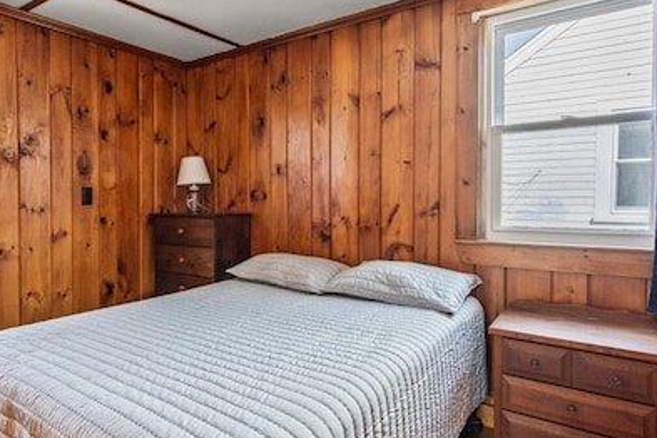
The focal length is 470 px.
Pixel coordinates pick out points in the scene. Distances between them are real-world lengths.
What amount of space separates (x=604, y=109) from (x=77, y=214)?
2971 mm

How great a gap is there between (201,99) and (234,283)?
1.60 metres

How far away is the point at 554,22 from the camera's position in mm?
2453

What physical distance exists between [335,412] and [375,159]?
73.6 inches

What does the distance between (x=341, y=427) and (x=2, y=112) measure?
253cm

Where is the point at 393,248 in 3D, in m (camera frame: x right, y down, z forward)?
(0.36, 0.17, 2.81)

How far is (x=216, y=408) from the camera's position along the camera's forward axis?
113 cm

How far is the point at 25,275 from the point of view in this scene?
8.39ft

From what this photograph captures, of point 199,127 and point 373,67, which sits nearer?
point 373,67

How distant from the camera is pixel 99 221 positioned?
2.99 meters

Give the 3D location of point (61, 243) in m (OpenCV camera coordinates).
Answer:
(-1.71, 0.16, 2.75)

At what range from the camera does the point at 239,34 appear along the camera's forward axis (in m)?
3.04

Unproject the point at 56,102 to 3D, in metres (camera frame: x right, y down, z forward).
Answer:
(-1.71, -0.73, 2.69)

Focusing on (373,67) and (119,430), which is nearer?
(119,430)

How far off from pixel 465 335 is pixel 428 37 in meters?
1.59

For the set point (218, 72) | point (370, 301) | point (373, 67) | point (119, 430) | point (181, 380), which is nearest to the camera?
point (119, 430)

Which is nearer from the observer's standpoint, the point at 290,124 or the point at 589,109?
the point at 589,109

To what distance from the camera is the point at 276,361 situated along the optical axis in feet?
4.85

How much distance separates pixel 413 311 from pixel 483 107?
1149 mm

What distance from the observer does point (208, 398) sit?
46.7 inches

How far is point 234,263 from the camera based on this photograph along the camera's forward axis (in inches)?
125

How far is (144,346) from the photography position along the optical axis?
1.55 meters

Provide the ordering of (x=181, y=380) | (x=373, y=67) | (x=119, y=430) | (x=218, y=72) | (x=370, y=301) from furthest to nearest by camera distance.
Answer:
(x=218, y=72), (x=373, y=67), (x=370, y=301), (x=181, y=380), (x=119, y=430)
